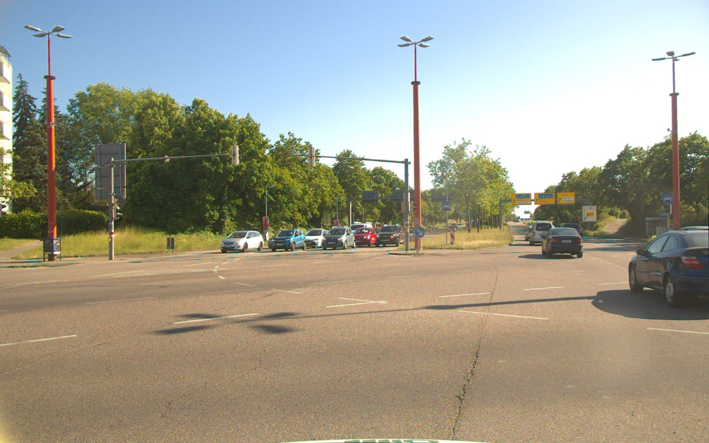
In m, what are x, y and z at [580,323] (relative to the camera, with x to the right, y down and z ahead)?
(3.36, 1.53, 9.11)

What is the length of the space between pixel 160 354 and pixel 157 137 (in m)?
57.8

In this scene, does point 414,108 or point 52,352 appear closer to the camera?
point 52,352

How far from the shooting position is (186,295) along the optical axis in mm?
13069

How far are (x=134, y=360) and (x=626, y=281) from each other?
44.2 ft

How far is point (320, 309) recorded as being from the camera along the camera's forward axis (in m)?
10.6

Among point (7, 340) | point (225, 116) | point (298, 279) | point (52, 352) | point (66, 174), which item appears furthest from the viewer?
point (66, 174)

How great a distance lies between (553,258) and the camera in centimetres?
2731

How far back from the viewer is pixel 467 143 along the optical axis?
71.5 metres

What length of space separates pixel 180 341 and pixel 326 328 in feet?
6.79

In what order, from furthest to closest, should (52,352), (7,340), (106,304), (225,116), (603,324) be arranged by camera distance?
(225,116), (106,304), (603,324), (7,340), (52,352)

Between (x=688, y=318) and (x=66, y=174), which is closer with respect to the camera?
(x=688, y=318)

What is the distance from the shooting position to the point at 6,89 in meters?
64.0

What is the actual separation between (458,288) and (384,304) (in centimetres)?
339

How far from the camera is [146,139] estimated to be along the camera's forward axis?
2886 inches

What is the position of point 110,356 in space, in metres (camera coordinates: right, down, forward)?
(-2.86, 1.51, 6.83)

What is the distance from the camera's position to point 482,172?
233 feet

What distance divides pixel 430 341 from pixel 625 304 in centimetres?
555

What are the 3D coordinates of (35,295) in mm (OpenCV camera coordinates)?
(-7562, 1721, 13880)

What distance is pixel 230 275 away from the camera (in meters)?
18.7

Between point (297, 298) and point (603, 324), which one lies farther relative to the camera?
point (297, 298)

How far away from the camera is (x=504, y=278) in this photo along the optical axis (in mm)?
17018

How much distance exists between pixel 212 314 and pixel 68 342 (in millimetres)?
2658
